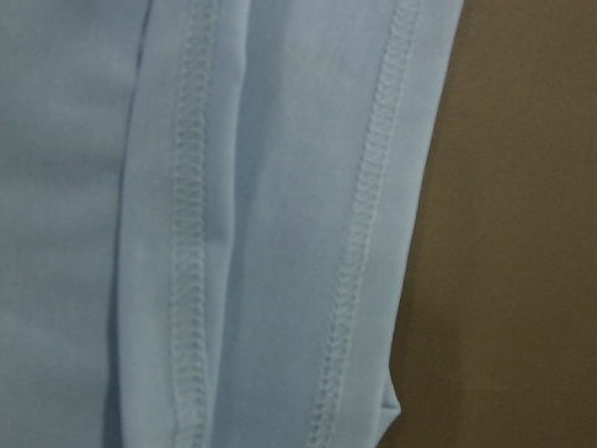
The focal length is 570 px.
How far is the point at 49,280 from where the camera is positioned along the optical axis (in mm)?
129

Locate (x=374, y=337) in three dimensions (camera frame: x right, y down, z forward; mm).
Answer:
(20, 30, 149)

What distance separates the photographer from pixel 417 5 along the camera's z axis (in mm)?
152

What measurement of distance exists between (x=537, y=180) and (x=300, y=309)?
81 millimetres

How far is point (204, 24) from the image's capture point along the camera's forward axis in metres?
0.13

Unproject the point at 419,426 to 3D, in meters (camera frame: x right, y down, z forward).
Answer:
(0.033, 0.056, 0.159)

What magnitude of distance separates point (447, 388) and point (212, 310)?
0.07 m

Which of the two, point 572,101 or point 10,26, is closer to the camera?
point 10,26

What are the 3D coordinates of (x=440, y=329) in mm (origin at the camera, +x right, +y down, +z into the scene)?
(39, 29, 160)

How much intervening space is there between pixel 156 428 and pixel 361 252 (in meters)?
0.07

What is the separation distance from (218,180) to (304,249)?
0.092 feet

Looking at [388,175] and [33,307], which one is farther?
[388,175]

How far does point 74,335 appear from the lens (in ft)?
0.43

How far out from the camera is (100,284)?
13.2cm

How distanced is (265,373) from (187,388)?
1.9cm

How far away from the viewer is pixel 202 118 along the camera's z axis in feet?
0.44

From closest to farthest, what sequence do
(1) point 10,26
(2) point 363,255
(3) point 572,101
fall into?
(1) point 10,26 → (2) point 363,255 → (3) point 572,101

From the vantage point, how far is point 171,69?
0.13 meters

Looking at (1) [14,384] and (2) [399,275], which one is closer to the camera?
(1) [14,384]

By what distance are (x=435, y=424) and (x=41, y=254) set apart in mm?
112

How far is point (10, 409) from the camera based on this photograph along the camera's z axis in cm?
12.8

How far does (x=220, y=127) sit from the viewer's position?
135mm

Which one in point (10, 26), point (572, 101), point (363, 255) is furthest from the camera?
point (572, 101)
